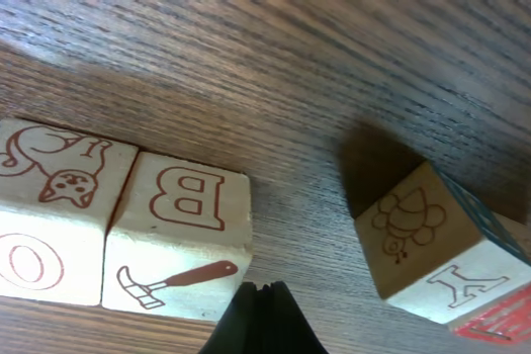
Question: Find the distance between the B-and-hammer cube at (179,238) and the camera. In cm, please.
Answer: Estimated at 7.0 centimeters.

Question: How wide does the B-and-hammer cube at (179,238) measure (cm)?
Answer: Looks like 3.0 centimeters.

